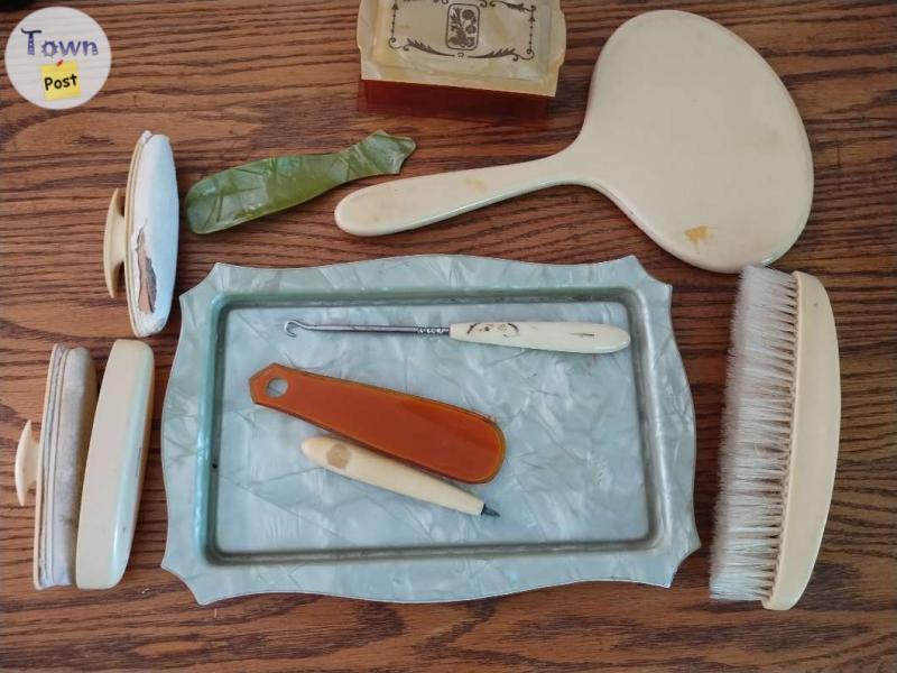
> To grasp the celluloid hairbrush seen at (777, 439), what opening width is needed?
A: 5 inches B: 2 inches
B
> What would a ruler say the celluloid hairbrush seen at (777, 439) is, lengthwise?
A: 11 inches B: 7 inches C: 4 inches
B
